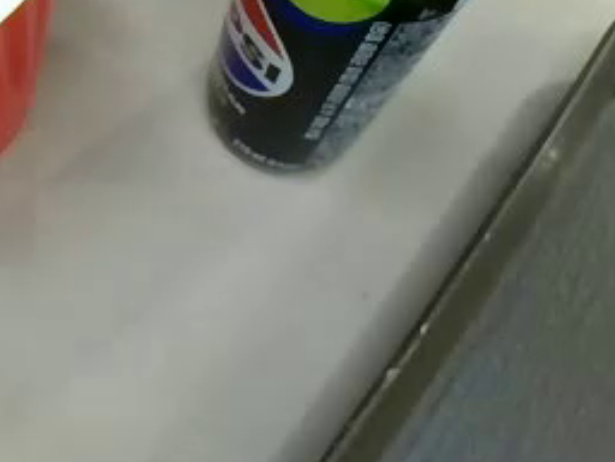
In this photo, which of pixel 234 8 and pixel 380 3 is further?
pixel 234 8

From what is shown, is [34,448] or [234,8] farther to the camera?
[34,448]

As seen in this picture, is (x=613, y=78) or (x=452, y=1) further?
(x=613, y=78)

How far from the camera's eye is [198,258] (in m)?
0.26

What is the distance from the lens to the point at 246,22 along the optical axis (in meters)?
0.21

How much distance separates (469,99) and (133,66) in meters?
0.11

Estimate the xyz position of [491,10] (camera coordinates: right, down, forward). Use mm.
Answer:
(66, -79, 303)

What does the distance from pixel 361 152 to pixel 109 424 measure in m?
0.12

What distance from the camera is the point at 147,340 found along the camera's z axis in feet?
0.81

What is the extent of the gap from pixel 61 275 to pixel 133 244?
0.02 metres

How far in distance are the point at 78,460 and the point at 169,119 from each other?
107mm

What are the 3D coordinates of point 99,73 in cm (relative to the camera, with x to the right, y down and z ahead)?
(-6.5, -5.0, 26.7)

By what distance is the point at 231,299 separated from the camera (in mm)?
257

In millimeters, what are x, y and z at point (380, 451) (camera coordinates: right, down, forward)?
(22, 64, 248)

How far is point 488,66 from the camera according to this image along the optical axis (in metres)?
0.30

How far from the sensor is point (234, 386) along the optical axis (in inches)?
9.85

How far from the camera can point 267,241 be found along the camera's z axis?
0.866ft

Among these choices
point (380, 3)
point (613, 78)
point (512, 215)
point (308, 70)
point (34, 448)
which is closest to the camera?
point (380, 3)

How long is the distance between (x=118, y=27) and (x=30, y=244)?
77 millimetres

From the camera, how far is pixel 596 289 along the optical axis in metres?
0.28

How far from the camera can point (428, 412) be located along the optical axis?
256mm

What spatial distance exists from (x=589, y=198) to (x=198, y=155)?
0.433ft

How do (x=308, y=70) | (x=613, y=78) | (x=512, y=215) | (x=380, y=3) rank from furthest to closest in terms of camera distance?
(x=613, y=78) > (x=512, y=215) > (x=308, y=70) > (x=380, y=3)
